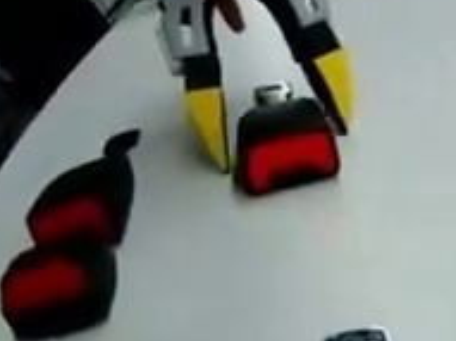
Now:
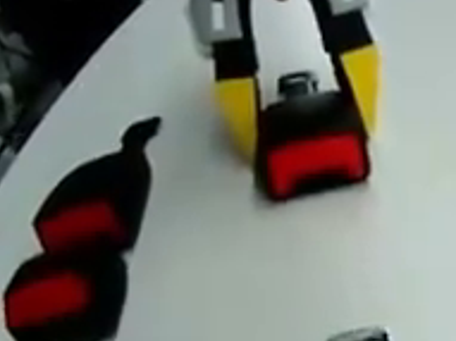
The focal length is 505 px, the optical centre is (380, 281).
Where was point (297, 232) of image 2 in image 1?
[274, 225]
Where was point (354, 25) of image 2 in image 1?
[321, 34]
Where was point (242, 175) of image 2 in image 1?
[218, 177]
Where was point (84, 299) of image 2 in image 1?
[78, 285]
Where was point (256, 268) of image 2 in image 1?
[239, 256]
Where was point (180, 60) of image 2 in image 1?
[153, 78]
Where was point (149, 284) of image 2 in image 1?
[137, 278]
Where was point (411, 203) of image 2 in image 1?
[380, 195]
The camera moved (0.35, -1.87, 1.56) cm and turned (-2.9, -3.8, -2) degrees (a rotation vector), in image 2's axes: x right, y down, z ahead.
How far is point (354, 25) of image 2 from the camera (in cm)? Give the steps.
Same point in image 1: (321, 34)
Lens distortion: too large to triangulate
Estimated depth ≈ 23.9 cm
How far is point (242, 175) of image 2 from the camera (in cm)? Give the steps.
Same point in image 1: (218, 177)
Lens distortion: too large to triangulate
Estimated depth ≈ 25.5 cm
